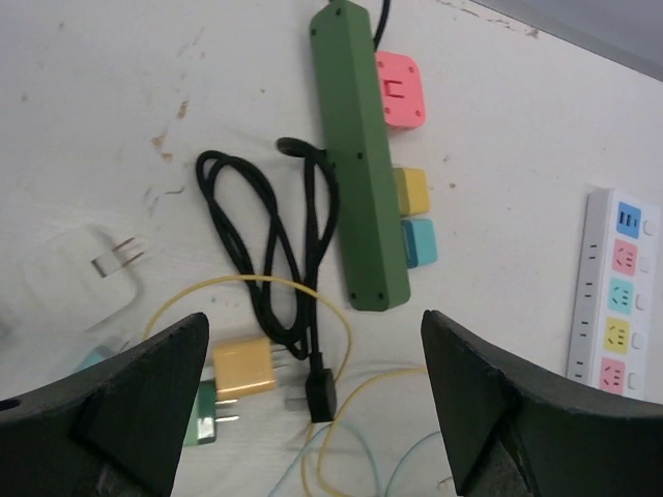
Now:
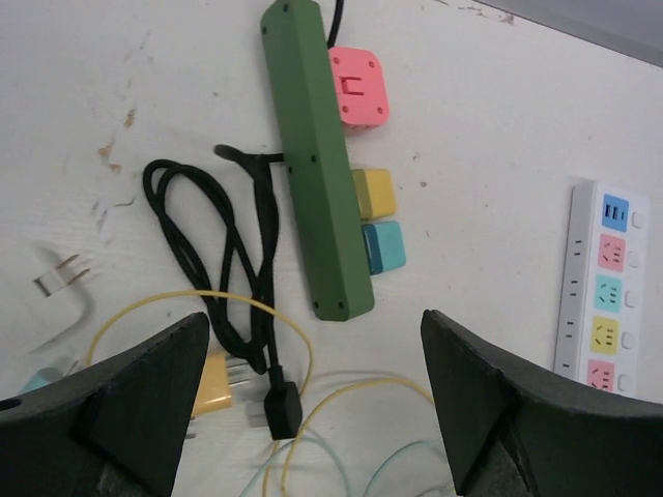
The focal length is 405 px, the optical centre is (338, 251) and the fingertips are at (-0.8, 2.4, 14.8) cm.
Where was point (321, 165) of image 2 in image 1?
[367, 162]
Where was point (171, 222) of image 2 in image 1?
[220, 210]
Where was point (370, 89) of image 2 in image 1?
[409, 93]
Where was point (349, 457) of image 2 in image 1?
[378, 443]
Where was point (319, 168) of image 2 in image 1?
[365, 164]
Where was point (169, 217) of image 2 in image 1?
[218, 206]
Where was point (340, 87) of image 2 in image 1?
[383, 89]
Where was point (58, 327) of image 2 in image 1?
[112, 308]
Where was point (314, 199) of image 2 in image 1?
[358, 194]
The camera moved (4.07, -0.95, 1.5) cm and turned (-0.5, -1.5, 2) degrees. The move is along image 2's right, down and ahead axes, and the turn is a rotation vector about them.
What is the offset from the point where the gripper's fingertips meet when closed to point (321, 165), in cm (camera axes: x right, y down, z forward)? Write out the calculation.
Same point in image 1: (367, 162)
Lens distortion: small
Without the rotation = (367, 162) rotated by (0.5, 1.5, -2) degrees = (375, 157)
Disparity in x = 375 − 321 = 54 px
Pixels from centre = 375 − 338 = 37 px
Depth = (focal length × move right − pixels from centre × move ahead) / disparity = (405 × 4.07 − 37 × 1.5) / 54 = (1648.35 − 55.5) / 54 = 1592.85 / 54 = 29.5 cm
Right of the camera = (x − centre x) × depth / focal length = (321 − 338) × 29.5 / 405 = -1.2 cm
Down from the camera = (y − centre y) × depth / focal length = (165 − 251) × 29.5 / 405 = -6.3 cm
From the fingertips = (right, down, depth) − fingertips = (-1.2, -6.3, 29.5) − (-0.8, 2.4, 14.8) = (-0.4, -8.7, 14.7) cm
Between the fingers? no
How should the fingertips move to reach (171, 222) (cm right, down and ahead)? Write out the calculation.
Same point in image 1: (220, 210)
Lens distortion: small
Without the rotation = (220, 210) rotated by (0.5, 1.5, -2) degrees = (230, 211)
Disparity in x = 230 − 171 = 59 px
Pixels from centre = 230 − 338 = -108 px
Depth = (focal length × move right − pixels from centre × move ahead) / disparity = (405 × 4.07 − (-108) × 1.5) / 59 = (1648.35 − (-162)) / 59 = 1810.35 / 59 = 30.7 cm
Right of the camera = (x − centre x) × depth / focal length = (171 − 338) × 30.7 / 405 = -12.7 cm
Down from the camera = (y − centre y) × depth / focal length = (222 − 251) × 30.7 / 405 = -2.2 cm
From the fingertips = (right, down, depth) − fingertips = (-12.7, -2.2, 30.7) − (-0.8, 2.4, 14.8) = (-11.9, -4.6, 15.9) cm
Between the fingers? no
